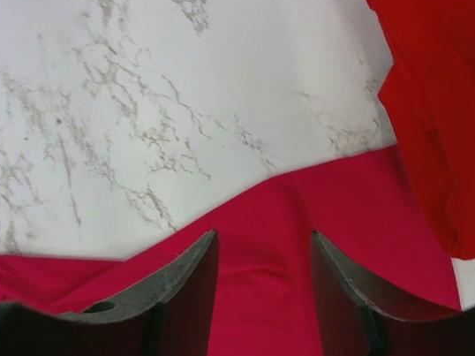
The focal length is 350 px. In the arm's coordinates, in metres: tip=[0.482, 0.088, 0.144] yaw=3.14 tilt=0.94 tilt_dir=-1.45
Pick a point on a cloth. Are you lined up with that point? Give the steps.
Cloth: at (464, 94)
Spot straight below the gripper: (291, 229)
Error right in the image ≈ 0.096 m
Error up in the image ≈ 0.069 m
Image right, in the arm's axes = (cos(yaw), sin(yaw)) = (cos(3.14), sin(3.14)) = (-1.000, 0.002)
Image up, in the arm's axes = (-sin(yaw), cos(yaw)) = (-0.002, -1.000)
Move = error right · image right + error up · image up = 0.096 · (-1.000, 0.002) + 0.069 · (-0.002, -1.000) = (-0.096, -0.069) m
Goal = tip + move = (0.482, 0.088) + (-0.096, -0.069) = (0.386, 0.019) m
Distance to move = √((-0.096)² + (-0.069)²) = 0.118 m
Lined up (within 0.02 m)? 0.118 ≥ 0.02, so no
